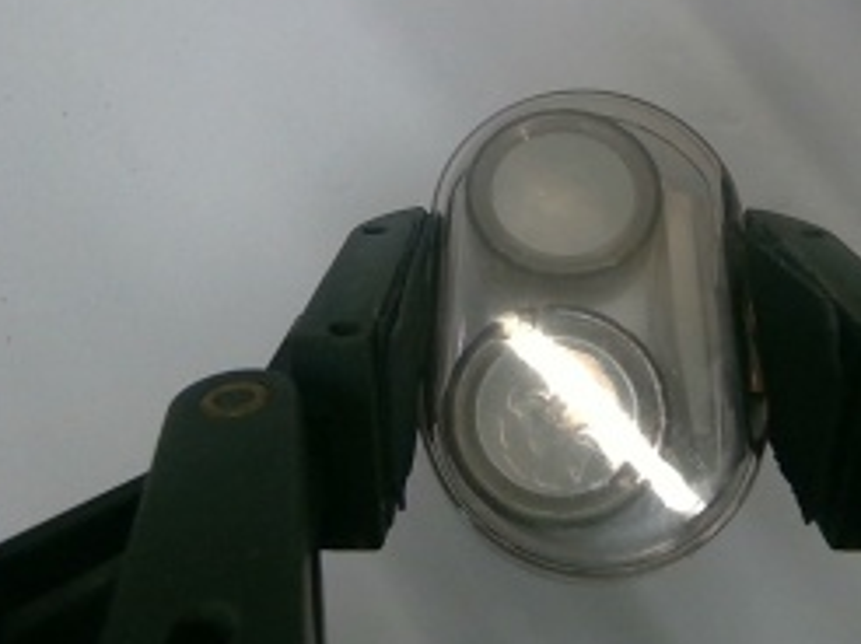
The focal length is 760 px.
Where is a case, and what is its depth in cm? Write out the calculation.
Pixel: (589, 334)
Edges: (435, 334), (740, 334)
Size in pixels = 740 - 435 = 305 px
Physical size ≈ 3.4 cm
Distance = focal length * physical size / size in pixels = 760 * 3.4 / 305 = 8.5 cm
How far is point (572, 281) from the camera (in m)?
0.083
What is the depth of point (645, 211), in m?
0.087
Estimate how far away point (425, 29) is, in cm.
14.7
